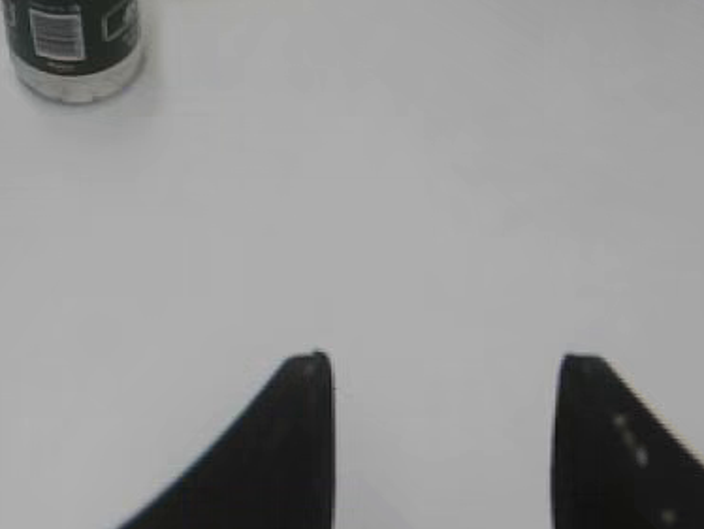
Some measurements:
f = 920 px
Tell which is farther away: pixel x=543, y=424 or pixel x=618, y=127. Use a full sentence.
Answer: Between pixel x=543, y=424 and pixel x=618, y=127, the more distant from the lens is pixel x=618, y=127.
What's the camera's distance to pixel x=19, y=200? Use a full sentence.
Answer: Looking through the camera, pixel x=19, y=200 is about 16.7 inches away.
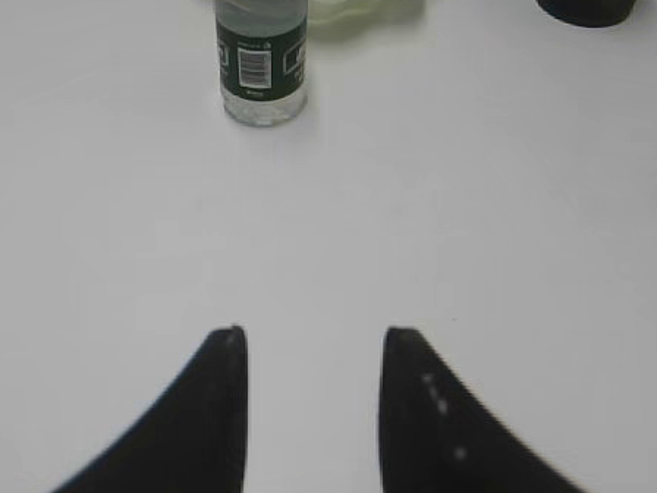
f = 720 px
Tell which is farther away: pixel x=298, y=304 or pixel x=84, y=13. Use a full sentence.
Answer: Between pixel x=298, y=304 and pixel x=84, y=13, the more distant from the lens is pixel x=84, y=13.
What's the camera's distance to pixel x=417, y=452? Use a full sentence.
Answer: Looking through the camera, pixel x=417, y=452 is about 3.6 inches away.
